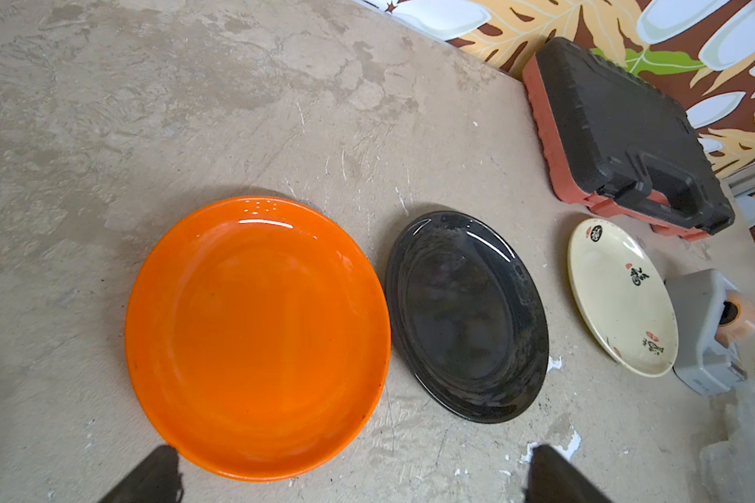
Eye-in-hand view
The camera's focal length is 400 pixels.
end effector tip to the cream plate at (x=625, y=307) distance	43 cm
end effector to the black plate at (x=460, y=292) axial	19 cm
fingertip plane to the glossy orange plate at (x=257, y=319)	13 cm
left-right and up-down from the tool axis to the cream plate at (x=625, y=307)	right 28 cm; down 15 cm
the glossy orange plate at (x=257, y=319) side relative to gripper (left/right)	left
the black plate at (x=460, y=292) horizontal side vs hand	right
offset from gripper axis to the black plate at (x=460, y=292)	right 8 cm; down 8 cm
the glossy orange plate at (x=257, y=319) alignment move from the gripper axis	left 6 cm; down 5 cm
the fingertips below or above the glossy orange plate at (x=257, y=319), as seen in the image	below
